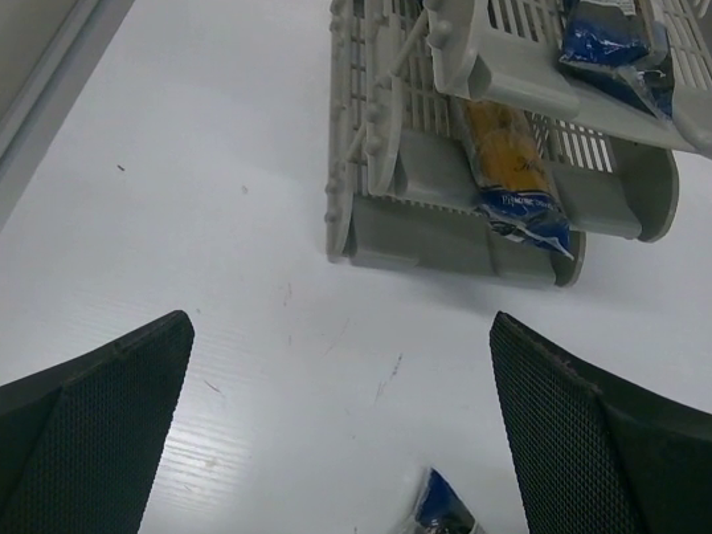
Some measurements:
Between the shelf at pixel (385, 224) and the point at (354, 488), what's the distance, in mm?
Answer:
Roughly 221 millimeters
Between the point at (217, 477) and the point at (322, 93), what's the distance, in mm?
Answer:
Roughly 369 millimeters
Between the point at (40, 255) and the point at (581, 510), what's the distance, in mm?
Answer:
Roughly 400 millimeters
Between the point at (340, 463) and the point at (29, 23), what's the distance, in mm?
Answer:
Roughly 457 millimeters
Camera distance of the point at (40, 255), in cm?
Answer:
Roughly 37.8 centimeters
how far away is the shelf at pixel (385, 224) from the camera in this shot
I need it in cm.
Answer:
Roughly 47.1 centimeters
